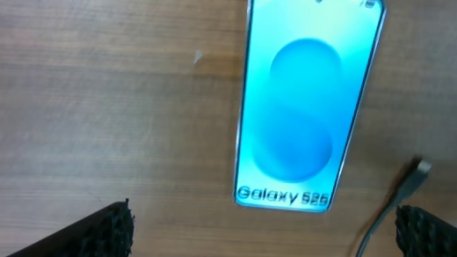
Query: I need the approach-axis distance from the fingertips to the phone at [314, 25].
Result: 8.8 cm.
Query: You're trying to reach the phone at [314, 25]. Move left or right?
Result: Right.
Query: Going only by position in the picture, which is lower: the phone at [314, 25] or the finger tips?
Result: The finger tips.
